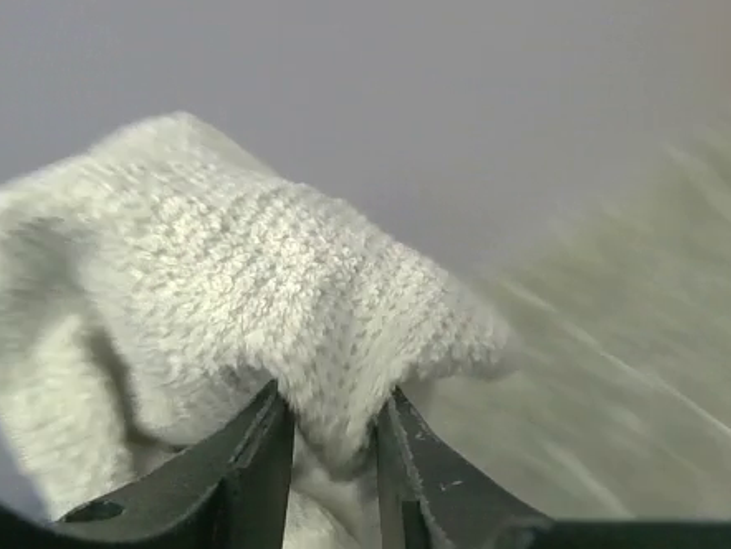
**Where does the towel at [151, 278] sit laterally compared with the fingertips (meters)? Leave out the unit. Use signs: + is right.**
-0.041

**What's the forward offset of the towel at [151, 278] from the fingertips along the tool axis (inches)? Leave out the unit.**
0.7

